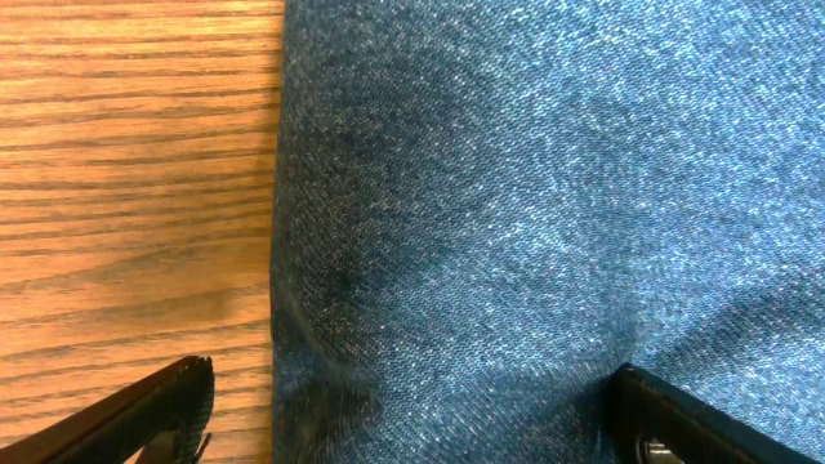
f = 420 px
Question: Tell me the sideways offset of the blue fabric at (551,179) relative to the end effector. In mm, please.
Answer: 29 millimetres to the right.

Question: how far do the fingers have to go forward to get to the blue fabric
In mm, please.
Answer: 12 millimetres.

